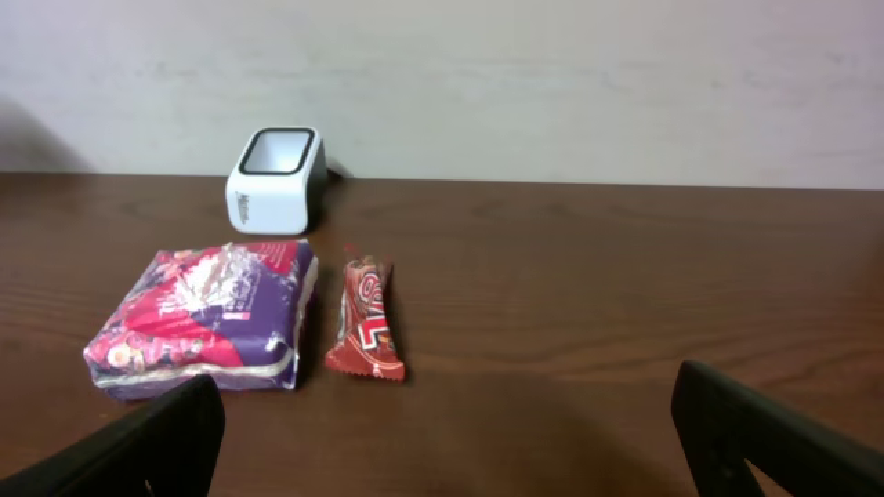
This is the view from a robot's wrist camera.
the white barcode scanner near (274,188) side relative to gripper (left/right): left
